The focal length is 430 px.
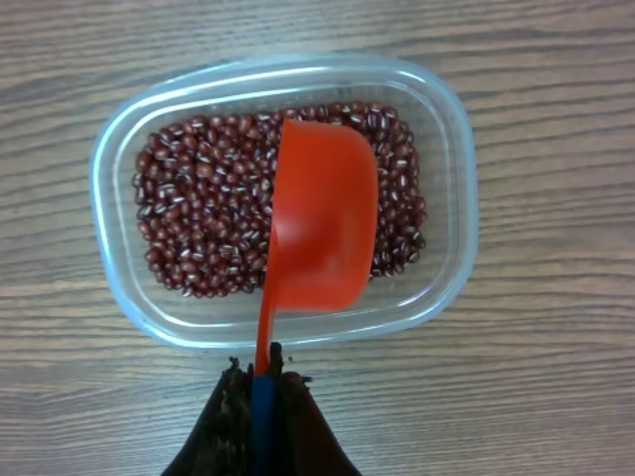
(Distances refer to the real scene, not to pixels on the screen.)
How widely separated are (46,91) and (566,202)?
0.306 m

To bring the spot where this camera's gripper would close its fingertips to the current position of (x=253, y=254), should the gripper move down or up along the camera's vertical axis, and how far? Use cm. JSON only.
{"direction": "up", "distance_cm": 2.6}

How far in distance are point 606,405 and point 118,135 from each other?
0.329m

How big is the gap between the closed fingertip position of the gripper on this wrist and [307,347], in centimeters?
17.8

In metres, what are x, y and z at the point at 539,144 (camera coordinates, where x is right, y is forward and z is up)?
(0.125, 0.257, 0.053)

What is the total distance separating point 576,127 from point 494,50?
65 millimetres

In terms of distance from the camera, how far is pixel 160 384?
266 mm

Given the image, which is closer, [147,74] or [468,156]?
[468,156]

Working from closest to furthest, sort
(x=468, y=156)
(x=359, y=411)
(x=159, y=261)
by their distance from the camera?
1. (x=468, y=156)
2. (x=159, y=261)
3. (x=359, y=411)

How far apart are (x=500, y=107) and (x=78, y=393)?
0.310 meters

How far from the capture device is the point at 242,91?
174mm

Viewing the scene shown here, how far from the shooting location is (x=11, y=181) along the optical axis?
234 mm

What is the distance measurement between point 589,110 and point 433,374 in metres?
0.179

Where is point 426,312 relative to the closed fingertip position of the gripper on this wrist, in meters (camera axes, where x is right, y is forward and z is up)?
(0.056, 0.094, 0.002)

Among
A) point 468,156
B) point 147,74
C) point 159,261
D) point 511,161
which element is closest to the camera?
point 468,156

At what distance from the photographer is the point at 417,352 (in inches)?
10.86

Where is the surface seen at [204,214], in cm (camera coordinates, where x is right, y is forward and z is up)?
(-5.6, 20.6, 1.1)

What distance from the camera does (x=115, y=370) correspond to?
0.262 m

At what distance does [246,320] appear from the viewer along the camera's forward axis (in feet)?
0.854

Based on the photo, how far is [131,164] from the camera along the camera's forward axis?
18.3 centimetres

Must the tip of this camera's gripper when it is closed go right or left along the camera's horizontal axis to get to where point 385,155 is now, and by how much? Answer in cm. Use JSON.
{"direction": "right", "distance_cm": 4.3}

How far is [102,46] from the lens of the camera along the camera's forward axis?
8.87 inches

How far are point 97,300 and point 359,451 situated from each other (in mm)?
195

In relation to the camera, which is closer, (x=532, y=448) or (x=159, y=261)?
(x=159, y=261)

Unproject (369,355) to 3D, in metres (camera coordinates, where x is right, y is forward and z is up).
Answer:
(0.032, 0.274, -0.073)

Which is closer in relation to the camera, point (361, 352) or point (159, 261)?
point (159, 261)

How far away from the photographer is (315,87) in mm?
178
